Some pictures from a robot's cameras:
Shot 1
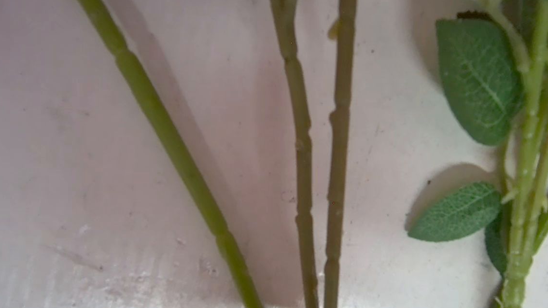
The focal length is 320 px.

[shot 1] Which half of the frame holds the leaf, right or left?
Right.

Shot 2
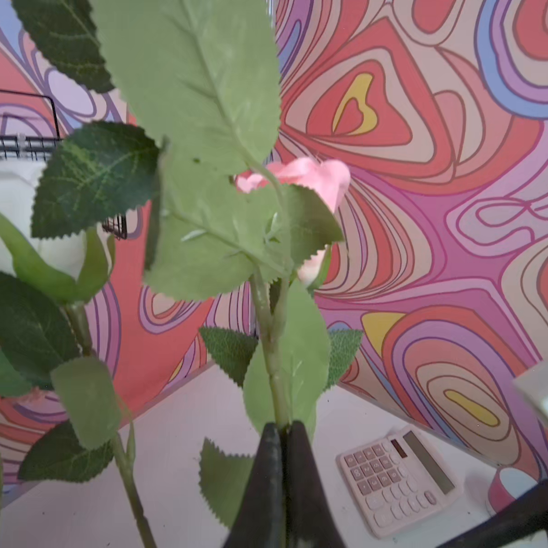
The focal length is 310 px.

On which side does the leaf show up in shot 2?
Left.

